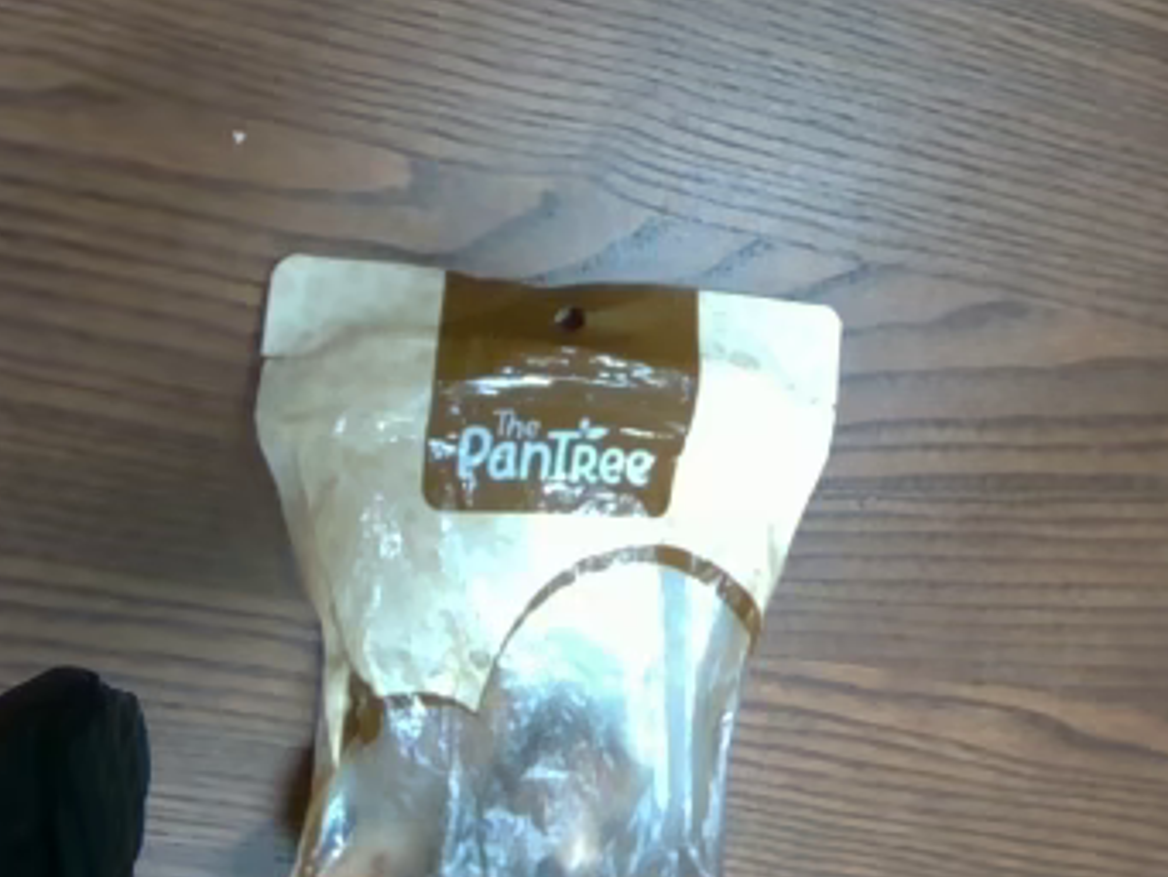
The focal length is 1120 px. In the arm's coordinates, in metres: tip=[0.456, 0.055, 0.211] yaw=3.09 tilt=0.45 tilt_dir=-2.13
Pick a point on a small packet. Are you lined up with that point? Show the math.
Small packet: pixel (546, 443)
Going straight down, the gripper lands at: (482, 425)
Gap right in the image ~ 0.016 m
Gap up in the image ~ -0.005 m
Image right, in the arm's axes = (cos(yaw), sin(yaw)) = (cos(3.09), sin(3.09)) = (-0.999, 0.052)
Image up, in the arm's axes = (-sin(yaw), cos(yaw)) = (-0.052, -0.999)
Move = gap right * image right + gap up * image up = 0.016 * (-0.999, 0.052) + (-0.005) * (-0.052, -0.999) = (-0.016, 0.006) m
Target = tip + move = (0.456, 0.055) + (-0.016, 0.006) = (0.440, 0.061) m
Distance to move = sqrt((-0.016)**2 + 0.006**2) = 0.017 m
Lined up (within 0.02 m)? 0.017 < 0.02, so yes
